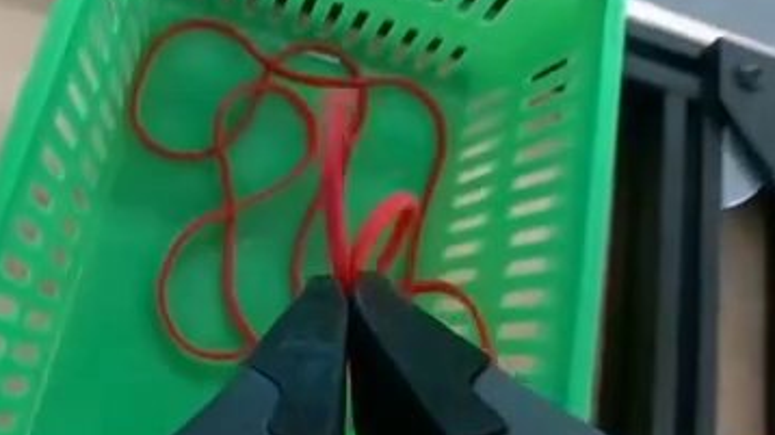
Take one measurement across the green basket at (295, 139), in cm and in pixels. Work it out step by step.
True size ~ 11.5 cm
Edges: (13, 115), (596, 340)
Apparent size = sqrt((596 - 13)**2 + (340 - 115)**2) = 625 px
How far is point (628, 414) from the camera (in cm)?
17.9
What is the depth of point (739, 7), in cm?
144.2
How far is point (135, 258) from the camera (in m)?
0.170
